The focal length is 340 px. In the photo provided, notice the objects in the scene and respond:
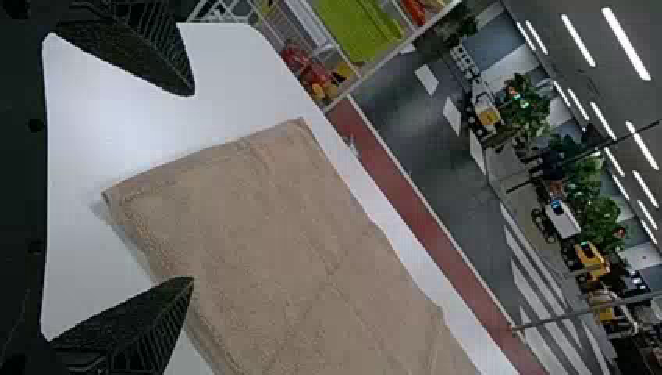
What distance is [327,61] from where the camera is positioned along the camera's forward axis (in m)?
2.076

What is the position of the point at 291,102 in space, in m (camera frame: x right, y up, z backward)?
(-0.064, 0.134, -0.540)

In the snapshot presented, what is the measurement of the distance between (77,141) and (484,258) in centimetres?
408.2

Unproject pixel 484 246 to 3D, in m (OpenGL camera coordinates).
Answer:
(1.835, -0.717, -4.025)

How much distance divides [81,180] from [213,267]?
4.81 inches

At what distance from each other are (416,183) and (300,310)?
3.122 metres

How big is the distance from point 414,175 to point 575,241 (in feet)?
22.394

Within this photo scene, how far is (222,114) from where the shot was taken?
406 mm

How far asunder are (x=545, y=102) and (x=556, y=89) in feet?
2.162

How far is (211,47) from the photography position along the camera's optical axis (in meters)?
0.454

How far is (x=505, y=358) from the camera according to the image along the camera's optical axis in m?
0.673

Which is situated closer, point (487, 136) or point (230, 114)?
point (230, 114)

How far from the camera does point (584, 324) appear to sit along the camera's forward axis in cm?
624.8

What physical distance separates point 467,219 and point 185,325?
13.639 feet

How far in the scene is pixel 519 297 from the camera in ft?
13.218

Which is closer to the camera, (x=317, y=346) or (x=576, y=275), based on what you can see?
(x=317, y=346)

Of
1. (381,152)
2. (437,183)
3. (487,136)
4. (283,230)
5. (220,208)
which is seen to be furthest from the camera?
(487,136)

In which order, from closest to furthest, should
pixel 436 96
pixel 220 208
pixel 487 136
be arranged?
pixel 220 208 < pixel 436 96 < pixel 487 136

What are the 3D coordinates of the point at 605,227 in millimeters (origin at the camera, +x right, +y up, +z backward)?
(6508, -981, -7954)

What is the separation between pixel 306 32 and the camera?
1789mm

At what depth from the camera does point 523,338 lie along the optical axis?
3.412 metres

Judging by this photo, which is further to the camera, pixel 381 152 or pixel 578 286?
pixel 578 286

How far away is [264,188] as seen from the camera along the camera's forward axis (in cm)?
39.8
